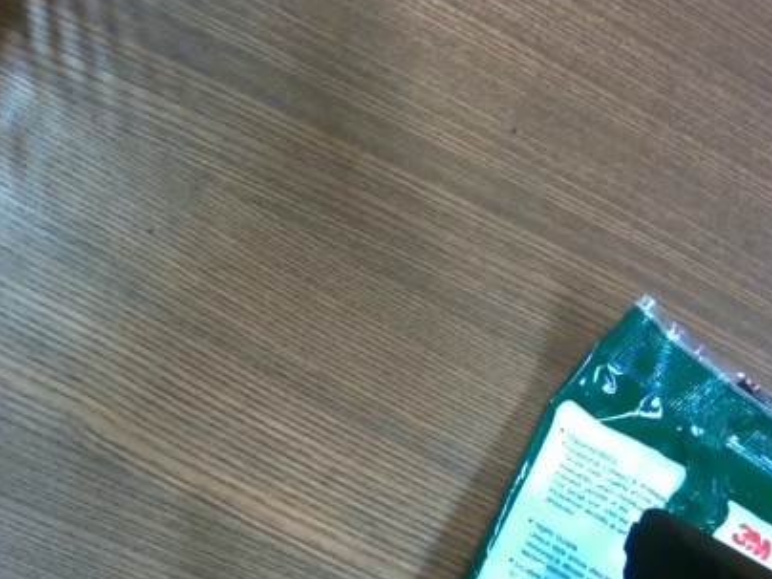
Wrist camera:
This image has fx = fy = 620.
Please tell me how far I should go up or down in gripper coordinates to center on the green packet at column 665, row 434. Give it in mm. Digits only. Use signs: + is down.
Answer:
63
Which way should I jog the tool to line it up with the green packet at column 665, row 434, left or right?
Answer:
right
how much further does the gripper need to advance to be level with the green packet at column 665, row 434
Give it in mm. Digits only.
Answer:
118
